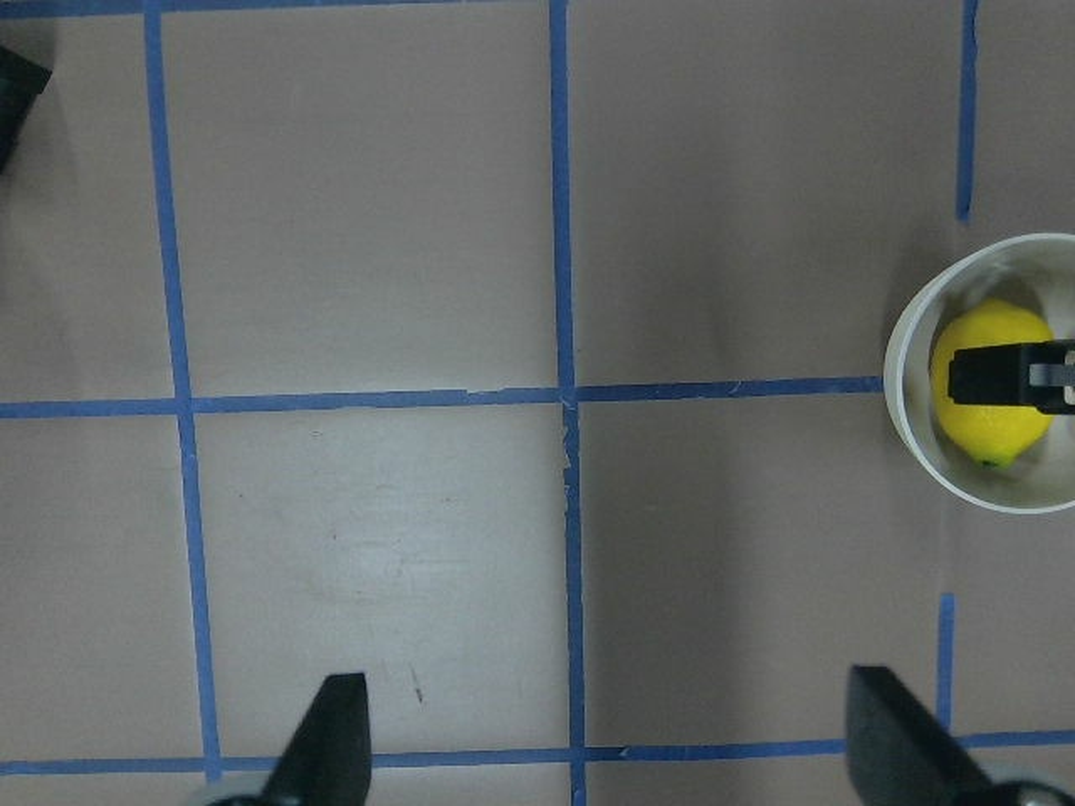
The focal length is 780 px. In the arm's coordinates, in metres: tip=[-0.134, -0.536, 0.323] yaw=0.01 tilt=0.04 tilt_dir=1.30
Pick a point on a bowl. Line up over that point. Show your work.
Bowl: at (917, 437)
Going straight down, the gripper lands at: (560, 458)
Gap right in the image ≈ 0.209 m
Gap up in the image ≈ 0.012 m
Image right, in the arm's axes = (cos(yaw), sin(yaw)) = (cos(0.01), sin(0.01)) = (1.000, 0.010)
Image up, in the arm's axes = (-sin(yaw), cos(yaw)) = (-0.010, 1.000)
Move = gap right × image right + gap up × image up = 0.209 × (1.000, 0.010) + 0.012 × (-0.010, 1.000) = (0.209, 0.014) m
Goal = tip + move = (-0.134, -0.536) + (0.209, 0.014) = (0.075, -0.522) m
Distance to move = √(0.209² + 0.014²) = 0.209 m
Lined up to begin with (within 0.02 m)? 0.209 ≥ 0.02, so no
